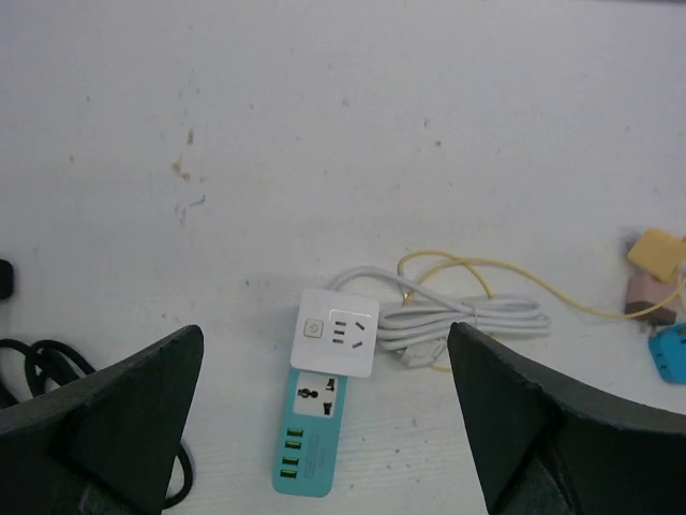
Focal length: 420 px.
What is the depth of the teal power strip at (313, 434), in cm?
34.0
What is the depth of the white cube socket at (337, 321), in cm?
29.9
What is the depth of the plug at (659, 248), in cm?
43.0
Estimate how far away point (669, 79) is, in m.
0.53
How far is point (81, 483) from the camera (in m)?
0.08
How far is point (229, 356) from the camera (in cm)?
36.8
